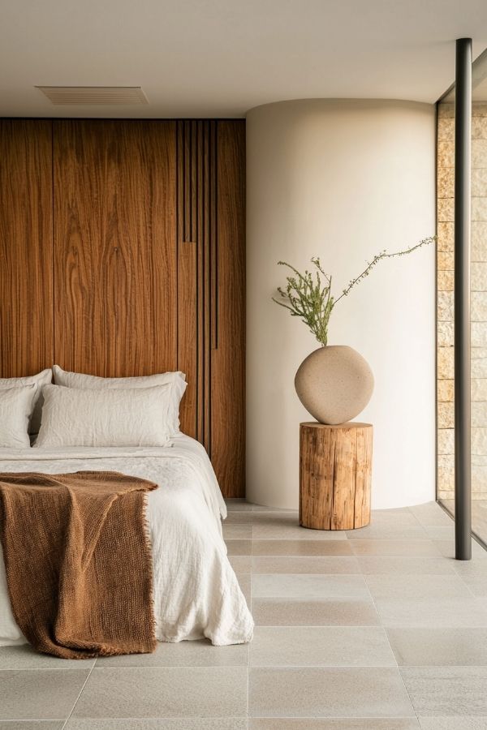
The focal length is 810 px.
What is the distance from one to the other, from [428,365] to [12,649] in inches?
130

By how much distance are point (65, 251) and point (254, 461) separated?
6.32 feet

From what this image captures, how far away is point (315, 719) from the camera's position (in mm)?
2465

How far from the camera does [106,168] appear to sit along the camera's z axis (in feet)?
18.0

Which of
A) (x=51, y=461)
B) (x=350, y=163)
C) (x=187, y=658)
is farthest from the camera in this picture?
(x=350, y=163)

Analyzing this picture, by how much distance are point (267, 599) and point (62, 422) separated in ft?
6.03

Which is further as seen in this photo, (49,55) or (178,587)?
(49,55)

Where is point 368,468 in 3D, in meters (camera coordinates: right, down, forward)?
(0.75, 0.62, 4.80)

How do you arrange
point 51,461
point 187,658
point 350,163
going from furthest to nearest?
point 350,163 → point 51,461 → point 187,658

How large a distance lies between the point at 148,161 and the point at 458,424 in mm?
2830

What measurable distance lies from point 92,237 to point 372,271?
1913 millimetres

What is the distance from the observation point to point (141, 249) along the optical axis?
5527 millimetres

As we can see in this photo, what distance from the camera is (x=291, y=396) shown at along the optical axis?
17.3ft

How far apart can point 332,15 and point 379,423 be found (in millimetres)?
2576

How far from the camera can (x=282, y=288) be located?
17.2 feet

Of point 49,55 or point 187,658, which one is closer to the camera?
point 187,658

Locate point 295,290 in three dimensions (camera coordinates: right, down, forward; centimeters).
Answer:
(34, -48, 522)

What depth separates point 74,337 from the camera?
554 cm

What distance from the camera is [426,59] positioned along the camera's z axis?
4332 millimetres

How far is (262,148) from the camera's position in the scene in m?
5.27

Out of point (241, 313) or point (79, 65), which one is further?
point (241, 313)

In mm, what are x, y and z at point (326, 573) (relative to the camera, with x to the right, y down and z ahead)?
(406, 1020, 3938)

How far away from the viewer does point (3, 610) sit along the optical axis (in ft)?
10.1
